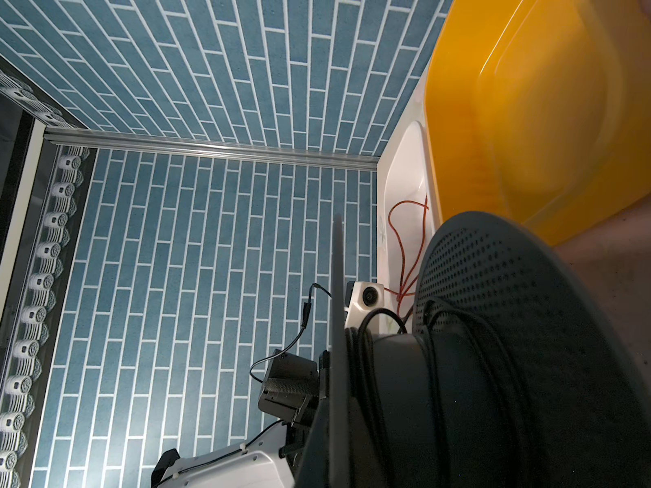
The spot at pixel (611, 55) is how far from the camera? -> 0.122 m, roughly.
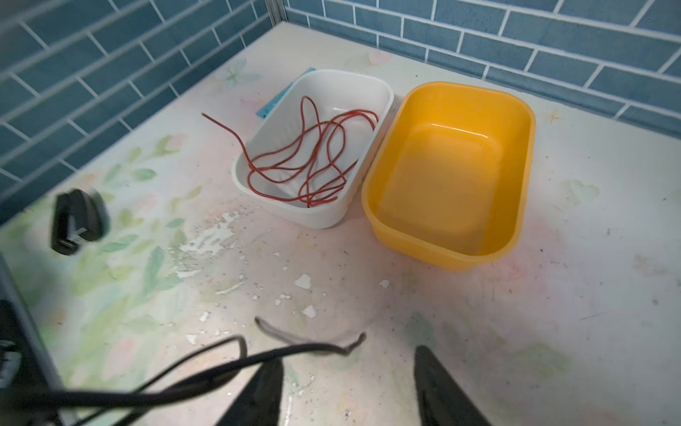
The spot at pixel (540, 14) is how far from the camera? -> 0.364 m, roughly.
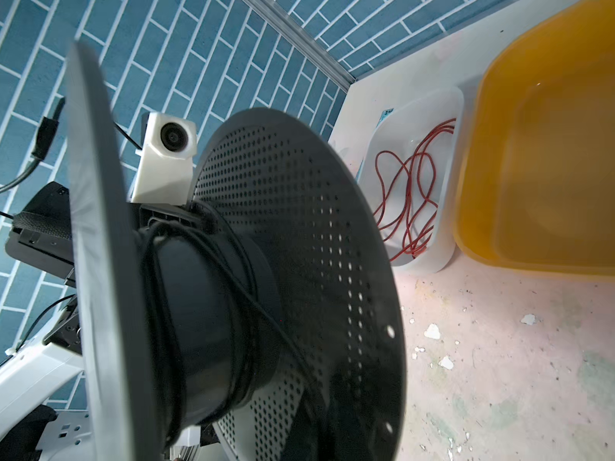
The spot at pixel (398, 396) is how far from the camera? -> 0.075 m, roughly.
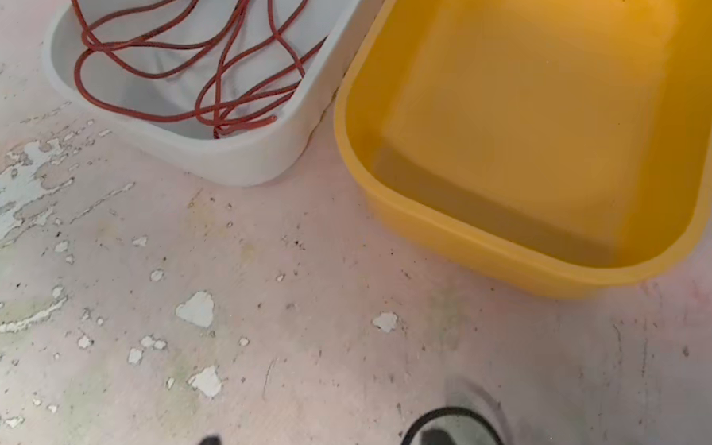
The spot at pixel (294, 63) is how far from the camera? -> 0.337 m, roughly.
